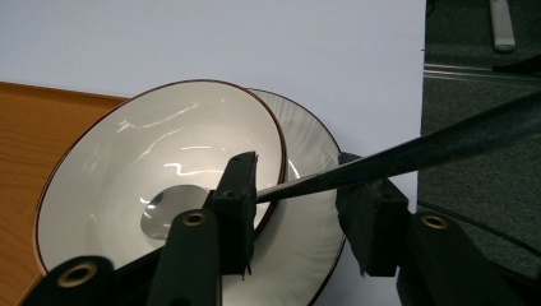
Input: Tell which is farther away: the point at (175, 137) or the point at (494, 61).
Output: The point at (494, 61)
Input: How far away does the point at (494, 87) sit from the point where this was shot (cm)? Round it. Don't use digits.
Output: One hundred twelve centimetres
Input: Pick the nearer of the point at (144, 70) and the point at (419, 125).
Output: The point at (419, 125)
Input: i need the depth for the point at (204, 100)
Answer in cm. Round it. Don't use digits.
Output: Sixteen centimetres
Input: Distance of the point at (198, 31) from the lens (cm)? Round it. Don't use digits.
Output: Thirty-three centimetres
Input: Distance between the point at (419, 125) and the point at (494, 61) please
Answer in cm. Round it. Don't use digits.
Output: One hundred thirty-seven centimetres
